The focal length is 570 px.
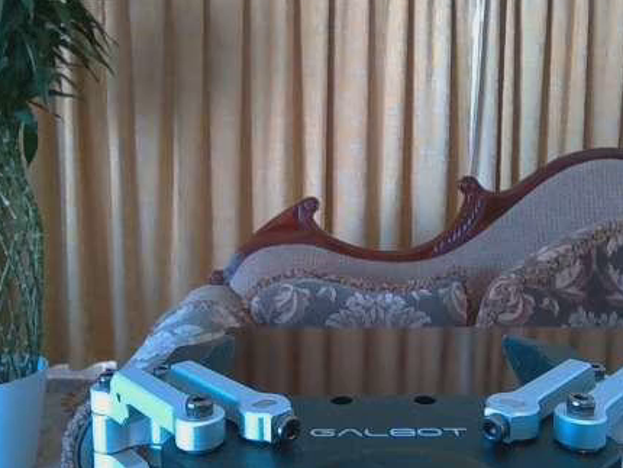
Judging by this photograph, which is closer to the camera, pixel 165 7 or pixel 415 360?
pixel 415 360

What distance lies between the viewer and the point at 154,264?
8.465 ft

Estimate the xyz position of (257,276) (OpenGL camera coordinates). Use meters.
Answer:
(-0.176, -0.137, -1.889)

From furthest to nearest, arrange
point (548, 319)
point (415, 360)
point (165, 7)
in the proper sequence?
1. point (165, 7)
2. point (548, 319)
3. point (415, 360)

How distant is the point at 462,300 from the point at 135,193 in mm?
1491

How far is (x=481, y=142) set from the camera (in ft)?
8.072

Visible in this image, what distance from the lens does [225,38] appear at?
2423 mm

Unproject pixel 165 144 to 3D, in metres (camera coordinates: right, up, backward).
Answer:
(-0.629, 0.391, -2.496)

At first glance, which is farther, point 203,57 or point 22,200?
point 203,57

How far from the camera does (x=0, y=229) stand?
1805 mm

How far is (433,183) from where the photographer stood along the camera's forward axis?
2478 mm

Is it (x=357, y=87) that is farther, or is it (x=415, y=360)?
(x=357, y=87)

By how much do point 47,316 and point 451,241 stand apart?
5.860 ft

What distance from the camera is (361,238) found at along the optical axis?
250.1 centimetres

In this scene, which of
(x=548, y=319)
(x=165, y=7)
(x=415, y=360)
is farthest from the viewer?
(x=165, y=7)

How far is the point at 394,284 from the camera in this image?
182.8 centimetres

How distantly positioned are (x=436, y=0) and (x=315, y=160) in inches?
33.73

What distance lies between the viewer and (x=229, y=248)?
8.345ft

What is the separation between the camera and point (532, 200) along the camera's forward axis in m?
1.965

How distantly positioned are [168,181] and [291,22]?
2.860ft

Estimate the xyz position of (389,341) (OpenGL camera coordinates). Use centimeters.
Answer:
(10.6, -14.6, -77.8)

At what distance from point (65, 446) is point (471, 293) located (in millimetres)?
1224

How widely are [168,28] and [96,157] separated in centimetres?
63.4
